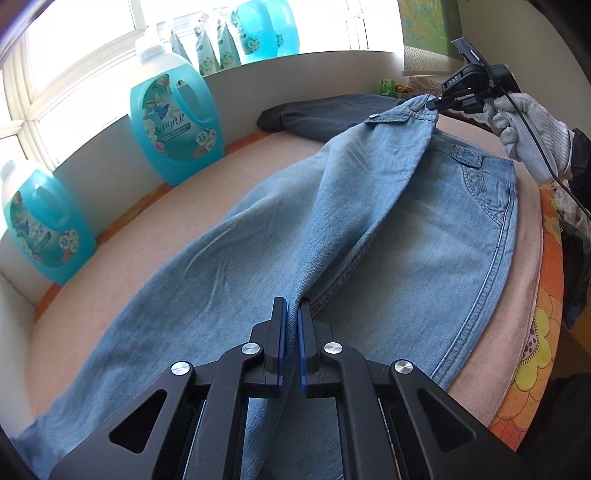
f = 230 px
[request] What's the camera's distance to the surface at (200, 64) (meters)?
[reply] Looks like 0.397 m.
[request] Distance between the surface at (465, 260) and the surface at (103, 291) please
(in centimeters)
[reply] It comes to 39.9 cm.
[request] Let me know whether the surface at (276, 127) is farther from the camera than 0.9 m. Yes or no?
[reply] No.
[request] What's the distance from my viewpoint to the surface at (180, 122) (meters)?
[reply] The surface at (180, 122) sits about 0.303 m away.
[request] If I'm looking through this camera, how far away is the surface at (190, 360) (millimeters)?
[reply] The depth is 132 mm.
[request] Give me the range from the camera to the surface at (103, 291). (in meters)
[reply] 0.217 m.
